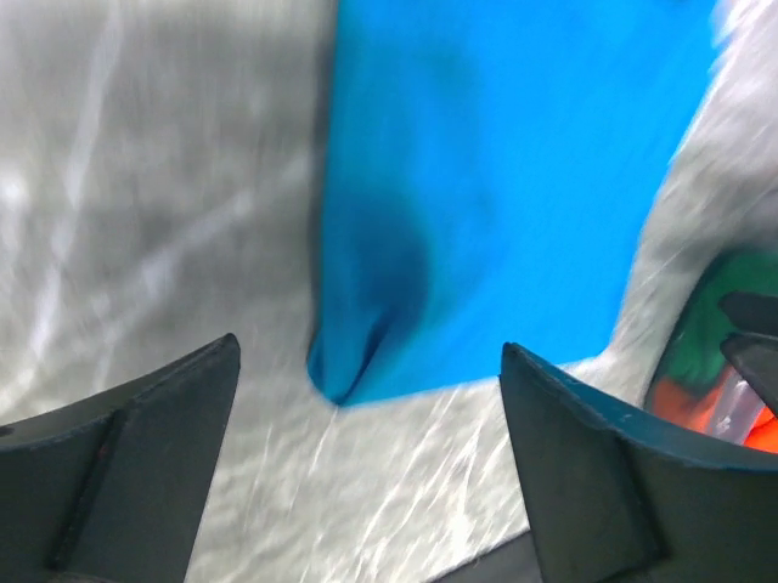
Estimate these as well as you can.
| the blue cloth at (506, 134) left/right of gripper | Right |
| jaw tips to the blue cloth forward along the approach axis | 9.8 cm |
